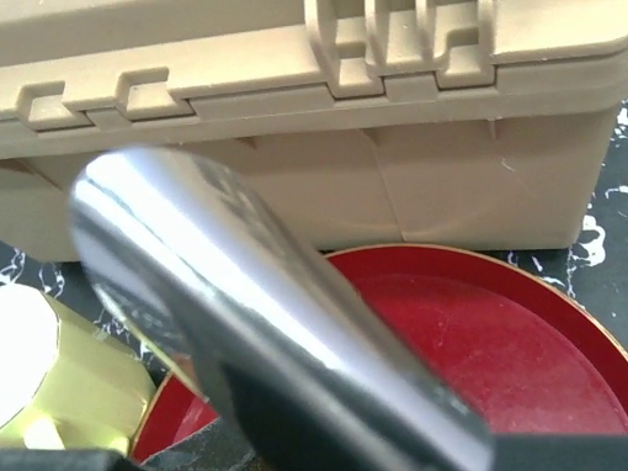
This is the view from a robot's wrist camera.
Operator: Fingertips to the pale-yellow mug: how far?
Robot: 7.2 inches
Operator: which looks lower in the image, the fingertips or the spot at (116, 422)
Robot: the spot at (116, 422)
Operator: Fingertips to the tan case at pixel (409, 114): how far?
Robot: 4.1 inches
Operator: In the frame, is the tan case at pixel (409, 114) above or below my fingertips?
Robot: above
